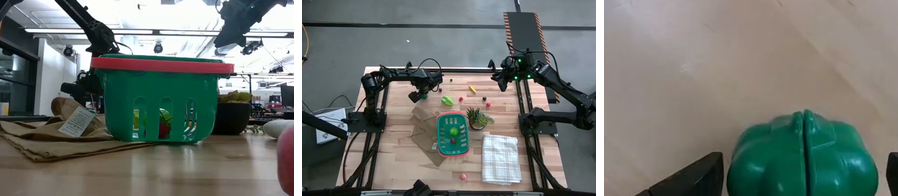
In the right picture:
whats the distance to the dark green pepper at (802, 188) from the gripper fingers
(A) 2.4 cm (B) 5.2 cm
(A) 2.4 cm
